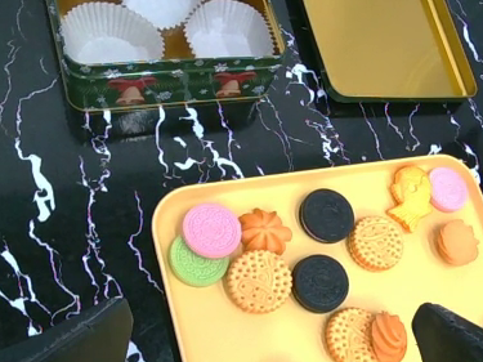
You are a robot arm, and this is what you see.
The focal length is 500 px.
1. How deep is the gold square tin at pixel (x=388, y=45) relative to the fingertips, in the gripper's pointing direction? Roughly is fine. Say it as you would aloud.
forty-two centimetres
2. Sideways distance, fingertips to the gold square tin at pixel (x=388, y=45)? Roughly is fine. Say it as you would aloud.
right: eleven centimetres
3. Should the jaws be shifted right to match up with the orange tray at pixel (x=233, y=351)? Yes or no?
no
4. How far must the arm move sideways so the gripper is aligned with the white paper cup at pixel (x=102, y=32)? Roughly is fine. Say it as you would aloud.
left: fourteen centimetres
